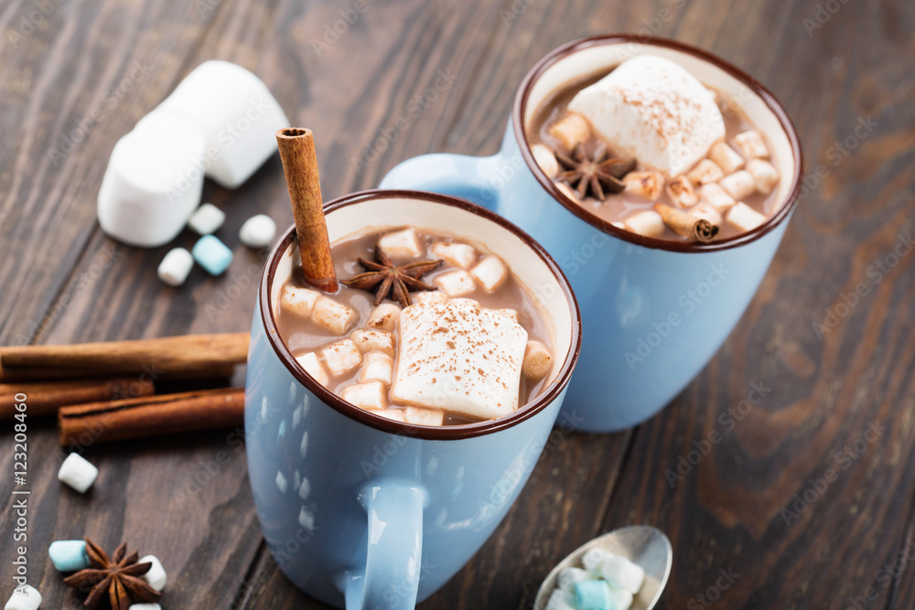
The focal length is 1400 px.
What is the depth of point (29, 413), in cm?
42.4
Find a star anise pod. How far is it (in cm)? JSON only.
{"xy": [392, 277], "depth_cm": 37.8}
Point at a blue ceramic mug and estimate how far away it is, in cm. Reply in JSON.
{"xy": [623, 265], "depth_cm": 39.5}
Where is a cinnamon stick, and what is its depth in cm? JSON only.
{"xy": [151, 415], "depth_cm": 42.5}
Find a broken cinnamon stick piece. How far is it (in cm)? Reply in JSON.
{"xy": [307, 206], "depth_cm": 35.8}
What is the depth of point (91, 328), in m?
0.448
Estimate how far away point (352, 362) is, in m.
0.363
